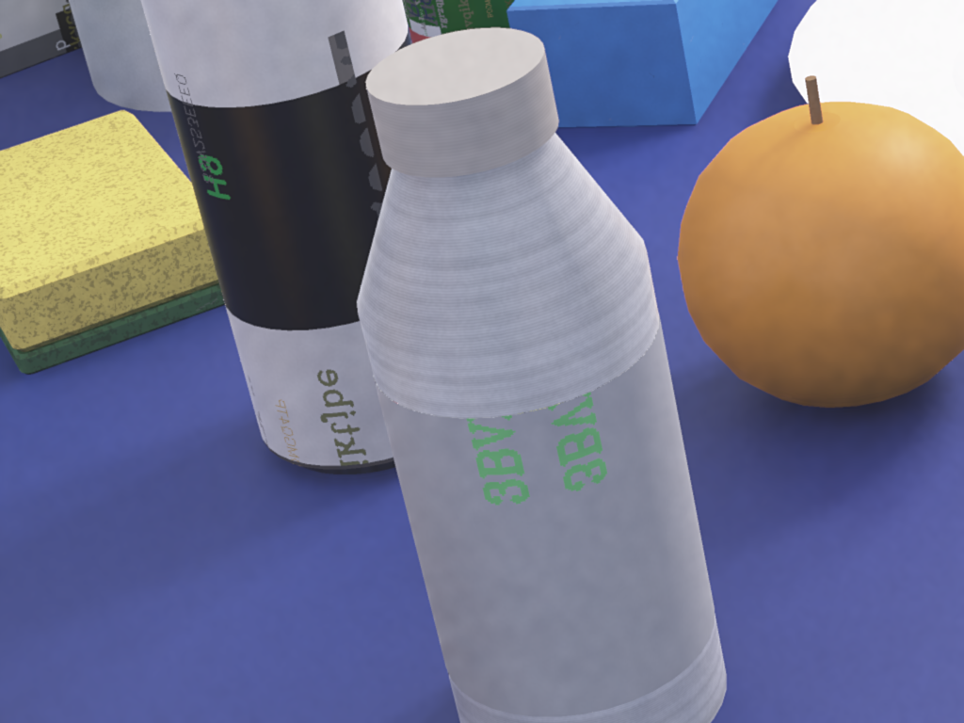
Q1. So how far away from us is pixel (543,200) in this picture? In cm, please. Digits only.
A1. 43.1

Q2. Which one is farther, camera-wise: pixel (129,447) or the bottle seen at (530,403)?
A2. pixel (129,447)

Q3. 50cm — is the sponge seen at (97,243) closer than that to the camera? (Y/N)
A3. N.

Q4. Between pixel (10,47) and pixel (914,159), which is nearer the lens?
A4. pixel (914,159)

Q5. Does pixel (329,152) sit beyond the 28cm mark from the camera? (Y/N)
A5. Y.

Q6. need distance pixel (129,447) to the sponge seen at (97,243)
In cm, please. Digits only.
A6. 6.8

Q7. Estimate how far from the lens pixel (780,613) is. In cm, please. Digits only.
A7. 50.6

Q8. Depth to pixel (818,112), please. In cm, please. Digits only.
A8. 54.5

